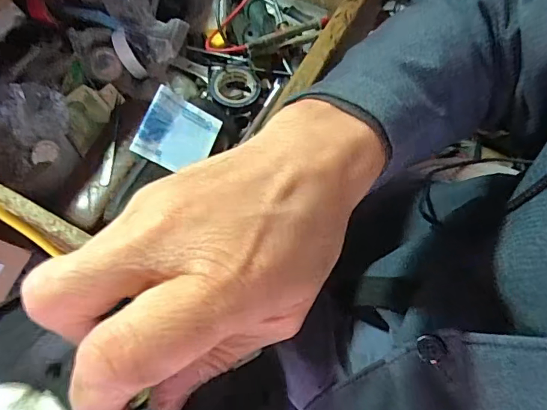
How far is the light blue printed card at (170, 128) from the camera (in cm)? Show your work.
Edges: (143, 118), (210, 152)
Actual size ≈ 7.2 cm
Apparent size = sqrt((210 - 143)^2 + (152 - 118)^2) = 75 px
Focal length ≈ 460 px
Depth = focal length * actual size / apparent size = 460 * 7.2 / 75 = 44.2 cm
